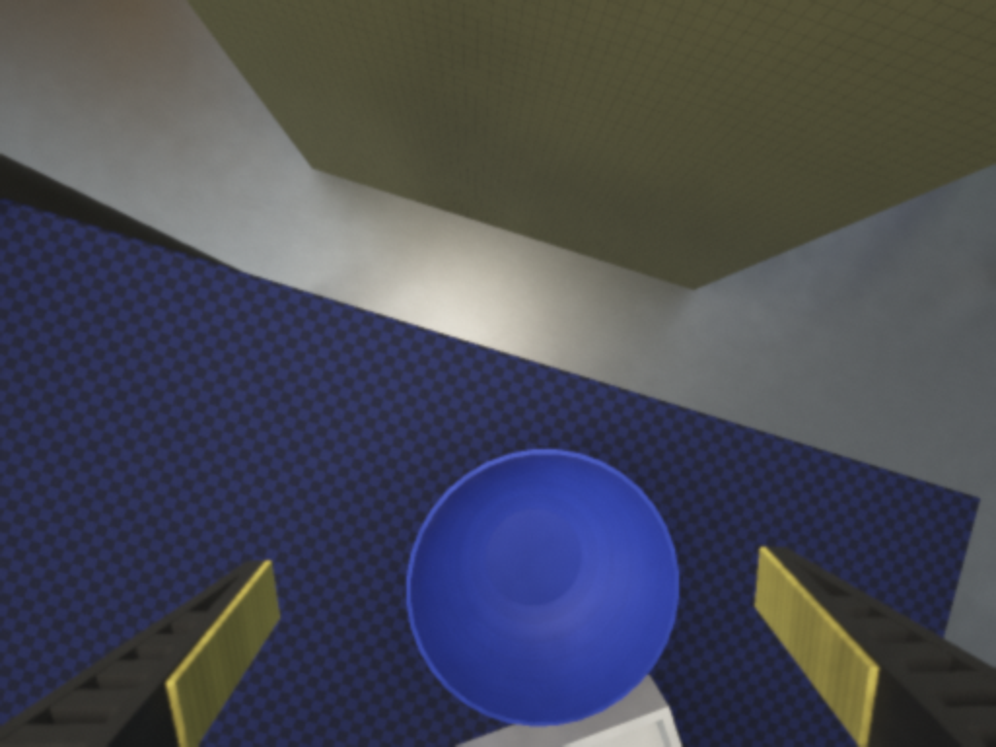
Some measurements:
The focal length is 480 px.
In the pointing direction, the distance still to close between the jaws and the bowl at [541, 588] is 27 centimetres.
The up/down move of the end effector in its own frame that lines it up with the bowl at [541, 588] is 20 centimetres down.
To line up with the bowl at [541, 588], the gripper must shift right.
The distance separating point [370, 444] from the fingertips is 32 centimetres.
